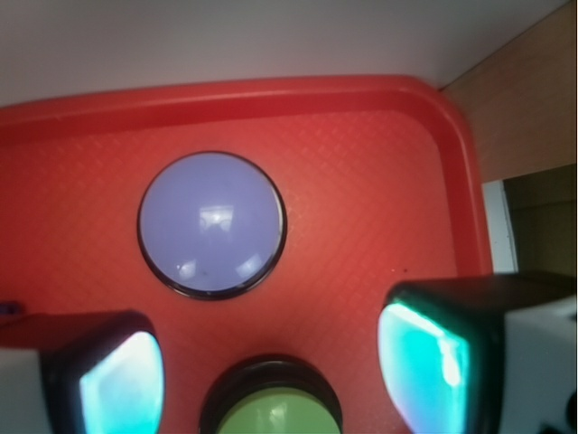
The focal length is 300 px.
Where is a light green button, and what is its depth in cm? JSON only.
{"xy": [275, 410], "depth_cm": 15.0}
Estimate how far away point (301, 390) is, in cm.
15.7
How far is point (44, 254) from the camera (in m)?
0.166
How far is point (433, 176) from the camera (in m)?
0.210
